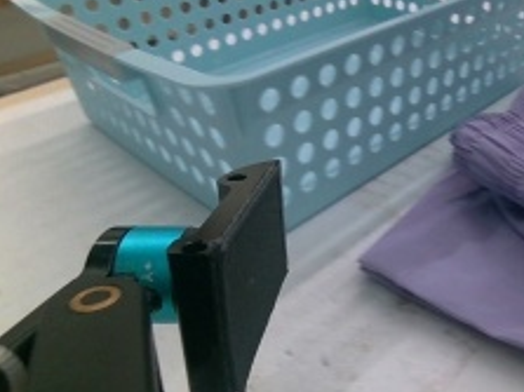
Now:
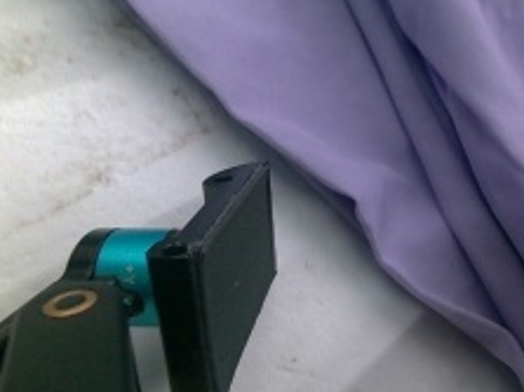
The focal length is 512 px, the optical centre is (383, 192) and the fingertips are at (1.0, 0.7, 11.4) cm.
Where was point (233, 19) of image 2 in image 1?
[463, 275]
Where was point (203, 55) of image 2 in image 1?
[457, 304]
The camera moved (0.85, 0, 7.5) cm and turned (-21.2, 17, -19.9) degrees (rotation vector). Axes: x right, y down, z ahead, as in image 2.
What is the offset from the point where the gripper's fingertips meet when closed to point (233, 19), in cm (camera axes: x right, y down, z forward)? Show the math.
In image 1: (463, 275)
Lens distortion: small
Corrected for the turn = (463, 275) rotated by (21.2, -17, 19.9) degrees = (311, 81)
Parallax in x = 311 - 233 = 78 px
Pixels from centre = 311 - 383 = -72 px
Depth = (focal length * move right - pixels from centre * move ahead) / parallax = (512 * 0.85 - (-72) * 7.5) / 78 = (435.2 - (-540)) / 78 = 975.2 / 78 = 12.5 cm
Right of the camera = (x - centre x) * depth / focal length = (233 - 383) * 12.5 / 512 = -3.7 cm
Down from the camera = (y - centre y) * depth / focal length = (19 - 192) * 12.5 / 512 = -4.2 cm
Offset = (right, down, depth) - fingertips = (-3.7, -4.2, 12.5) - (1.0, 0.7, 11.4) = (-4.7, -4.9, 1.1) cm
Would closing now pinch that exact spot? no
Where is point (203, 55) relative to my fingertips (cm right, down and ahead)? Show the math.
In image 1: (457, 304)
Lens distortion: small
Corrected for the turn = (457, 304) rotated by (21.2, -17, 19.9) degrees = (296, 106)
Parallax in x = 296 - 203 = 93 px
Pixels from centre = 296 - 383 = -87 px
Depth = (focal length * move right - pixels from centre * move ahead) / parallax = (512 * 0.85 - (-87) * 7.5) / 93 = (435.2 - (-652.5)) / 93 = 1087.7 / 93 = 11.7 cm
Right of the camera = (x - centre x) * depth / focal length = (203 - 383) * 11.7 / 512 = -4.1 cm
Down from the camera = (y - centre y) * depth / focal length = (55 - 192) * 11.7 / 512 = -3.1 cm
Offset = (right, down, depth) - fingertips = (-4.1, -3.1, 11.7) - (1.0, 0.7, 11.4) = (-5.1, -3.8, 0.3) cm
Would closing now pinch that exact spot? no
